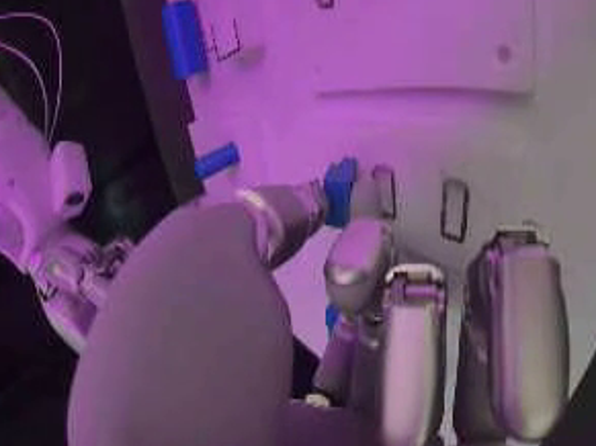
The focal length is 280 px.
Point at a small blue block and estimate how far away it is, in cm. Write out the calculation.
Pixel: (181, 29)
Edge pixels: (175, 2), (191, 74)
Size in pixels = √((191 − 175)² + (74 − 2)²) = 74 px
True size ≈ 5.6 cm
Depth = focal length × true size ÷ size in pixels = 280 × 5.6 ÷ 74 = 21.2 cm
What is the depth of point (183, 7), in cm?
19.6
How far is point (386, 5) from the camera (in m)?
0.095
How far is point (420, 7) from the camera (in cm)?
8.5
